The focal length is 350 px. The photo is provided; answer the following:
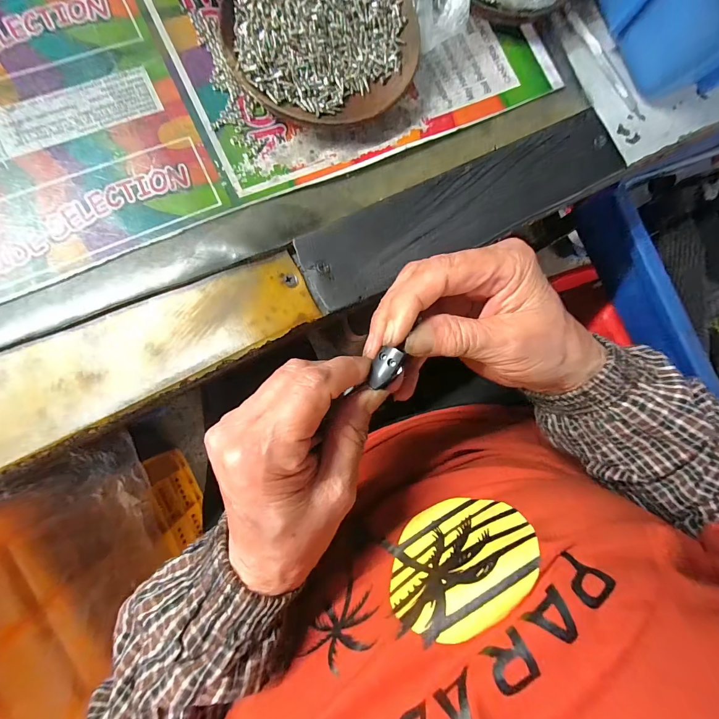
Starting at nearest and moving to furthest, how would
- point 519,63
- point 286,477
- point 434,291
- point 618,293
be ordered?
point 286,477
point 434,291
point 519,63
point 618,293

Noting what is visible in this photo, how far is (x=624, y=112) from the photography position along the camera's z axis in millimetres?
252

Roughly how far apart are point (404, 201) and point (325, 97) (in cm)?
7.8

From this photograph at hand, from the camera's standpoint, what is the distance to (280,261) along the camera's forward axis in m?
0.207

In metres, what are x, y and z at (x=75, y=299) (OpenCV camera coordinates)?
(-0.151, -0.032, 0.185)

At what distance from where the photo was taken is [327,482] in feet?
0.521

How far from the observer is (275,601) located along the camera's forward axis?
0.161 metres

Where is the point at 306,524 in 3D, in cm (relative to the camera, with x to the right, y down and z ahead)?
(-2.3, 7.1, 15.0)

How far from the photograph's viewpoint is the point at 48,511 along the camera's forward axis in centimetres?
42.6

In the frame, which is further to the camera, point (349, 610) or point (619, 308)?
point (619, 308)

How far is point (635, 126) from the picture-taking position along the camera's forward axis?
252 mm

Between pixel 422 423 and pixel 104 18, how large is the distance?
1.164ft

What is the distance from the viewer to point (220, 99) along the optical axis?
0.211 m

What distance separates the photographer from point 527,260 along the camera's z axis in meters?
0.168

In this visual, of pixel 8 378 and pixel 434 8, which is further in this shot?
pixel 434 8

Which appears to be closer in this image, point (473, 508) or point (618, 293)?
point (473, 508)

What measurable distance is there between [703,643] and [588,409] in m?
0.114

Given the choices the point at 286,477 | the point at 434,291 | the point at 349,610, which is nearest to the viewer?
the point at 286,477

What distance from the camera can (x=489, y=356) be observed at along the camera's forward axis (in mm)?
173

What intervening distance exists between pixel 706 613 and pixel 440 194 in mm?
229

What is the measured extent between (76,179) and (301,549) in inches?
9.14

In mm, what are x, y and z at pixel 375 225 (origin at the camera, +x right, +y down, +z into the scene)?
(10, -81, 211)

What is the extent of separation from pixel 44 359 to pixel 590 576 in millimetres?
284
